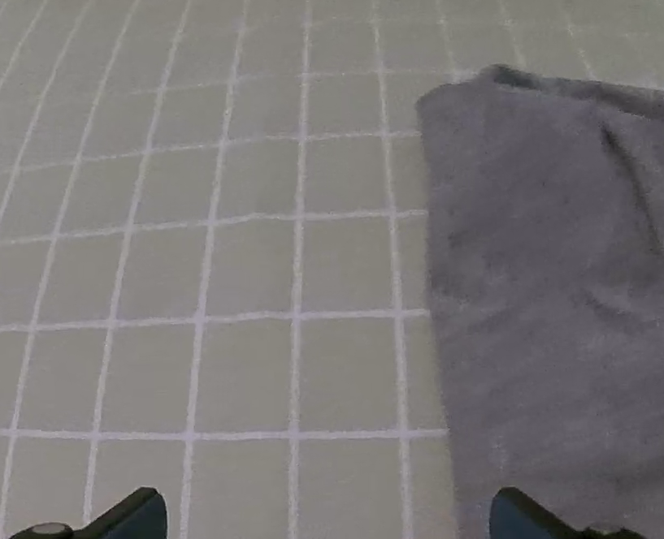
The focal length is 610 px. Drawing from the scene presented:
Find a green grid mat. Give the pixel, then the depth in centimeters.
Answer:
(125, 251), 24.6 centimeters

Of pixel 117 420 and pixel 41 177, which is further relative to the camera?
pixel 41 177

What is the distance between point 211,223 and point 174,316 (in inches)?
1.73

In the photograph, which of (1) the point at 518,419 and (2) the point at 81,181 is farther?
(2) the point at 81,181

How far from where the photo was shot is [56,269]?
24.5 cm

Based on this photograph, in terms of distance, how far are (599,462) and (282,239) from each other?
0.146m

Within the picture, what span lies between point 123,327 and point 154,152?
0.300ft

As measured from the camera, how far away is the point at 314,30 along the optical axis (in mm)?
316

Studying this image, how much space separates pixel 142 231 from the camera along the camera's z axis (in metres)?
0.251

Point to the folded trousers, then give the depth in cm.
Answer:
(638, 317), 20.9 cm

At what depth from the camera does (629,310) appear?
211mm

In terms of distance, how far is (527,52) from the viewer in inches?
11.80

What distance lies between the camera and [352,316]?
0.223 m

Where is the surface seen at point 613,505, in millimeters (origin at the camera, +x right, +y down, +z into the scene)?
(90, 72, 168)

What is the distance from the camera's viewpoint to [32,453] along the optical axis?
0.202 metres

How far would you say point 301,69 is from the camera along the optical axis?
29.8cm

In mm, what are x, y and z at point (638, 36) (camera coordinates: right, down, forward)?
(178, -143, 309)

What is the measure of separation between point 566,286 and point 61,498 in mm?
200

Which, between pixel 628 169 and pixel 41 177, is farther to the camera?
pixel 41 177
